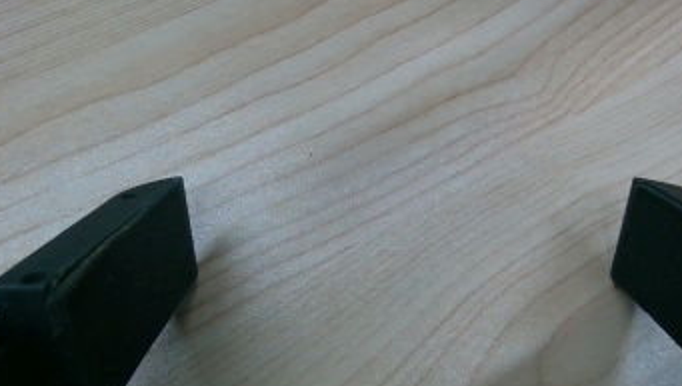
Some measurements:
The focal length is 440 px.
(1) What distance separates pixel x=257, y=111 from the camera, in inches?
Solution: 3.8 inches
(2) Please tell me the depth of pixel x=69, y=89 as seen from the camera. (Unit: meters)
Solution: 0.101 meters
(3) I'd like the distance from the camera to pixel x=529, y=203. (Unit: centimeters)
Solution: 8.7 centimeters
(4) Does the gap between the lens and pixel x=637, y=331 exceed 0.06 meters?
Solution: yes
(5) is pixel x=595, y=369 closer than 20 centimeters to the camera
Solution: yes
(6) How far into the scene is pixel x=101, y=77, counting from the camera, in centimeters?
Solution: 10.2 centimeters
